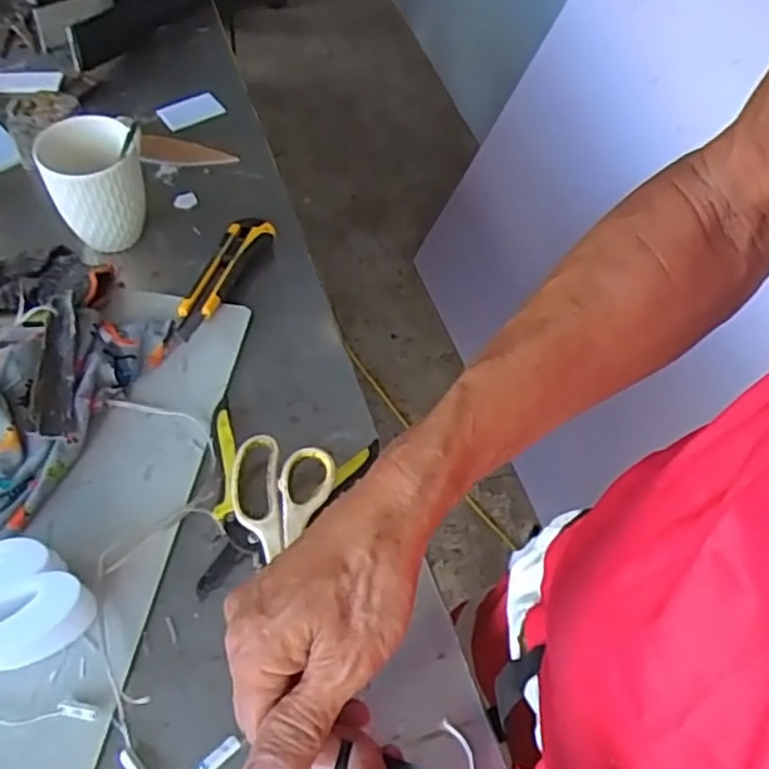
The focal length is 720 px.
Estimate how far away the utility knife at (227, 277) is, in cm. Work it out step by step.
Opposite edges: (264, 219), (174, 332)
Physical size across the view ≈ 13.3 cm
Size in pixels = √((264 - 174)² + (332 - 219)²) = 144 px
Distance from the camera = focal length × physical size / size in pixels = 720 × 13.3 / 144 = 66.5 cm
